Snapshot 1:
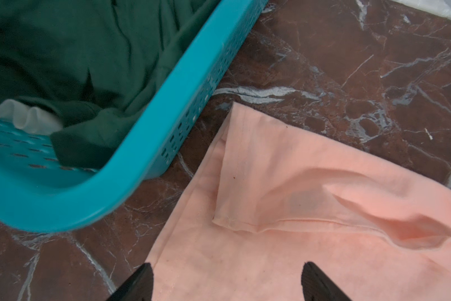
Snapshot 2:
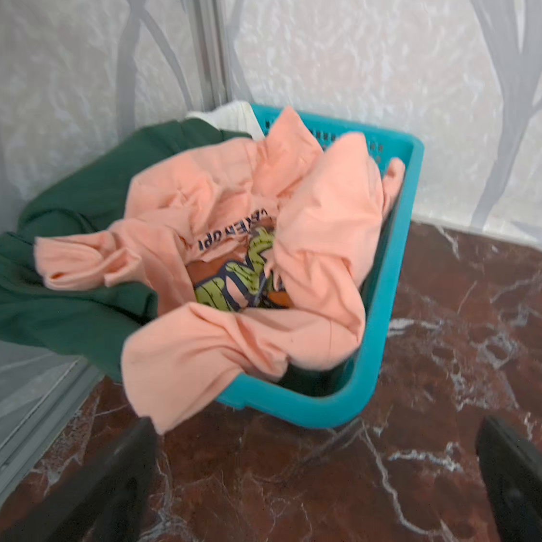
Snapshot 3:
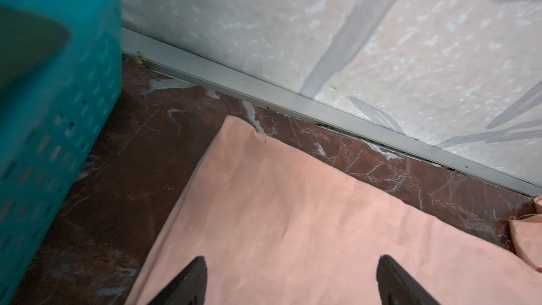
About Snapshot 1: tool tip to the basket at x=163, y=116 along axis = 0.5 inches
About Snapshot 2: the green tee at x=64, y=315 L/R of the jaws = left
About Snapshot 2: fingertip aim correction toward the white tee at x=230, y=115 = 4.3 inches left; 1.8 inches up
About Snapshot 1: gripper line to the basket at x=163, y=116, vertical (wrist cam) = 2.8 inches up
